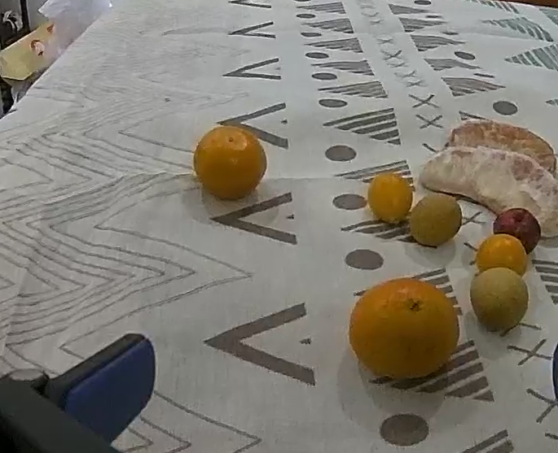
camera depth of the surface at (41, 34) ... 170.6 cm
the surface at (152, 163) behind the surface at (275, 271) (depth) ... 6.7 cm
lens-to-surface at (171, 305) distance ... 26.7 cm
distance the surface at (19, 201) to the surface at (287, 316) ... 17.1 cm
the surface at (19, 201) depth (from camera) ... 32.3 cm
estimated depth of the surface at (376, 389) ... 23.6 cm
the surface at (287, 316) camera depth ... 26.5 cm
